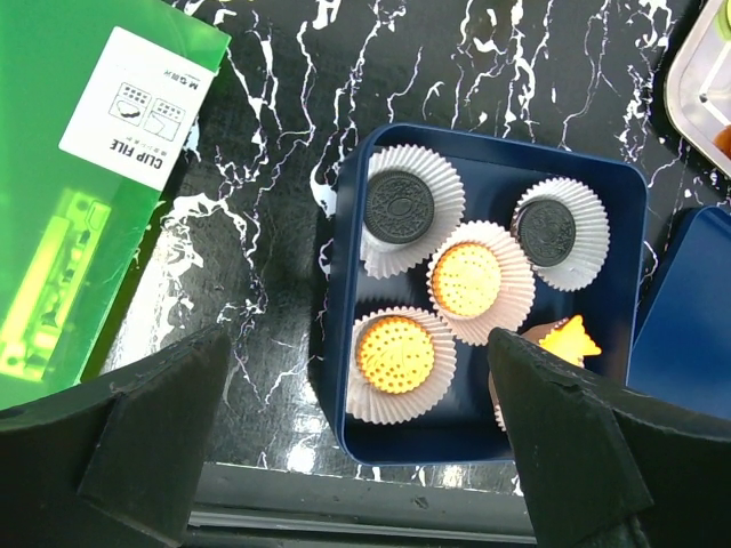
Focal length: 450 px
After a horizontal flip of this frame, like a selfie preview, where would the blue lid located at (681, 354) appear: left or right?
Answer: Left.
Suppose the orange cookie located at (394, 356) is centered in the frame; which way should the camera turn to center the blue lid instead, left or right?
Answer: Right.
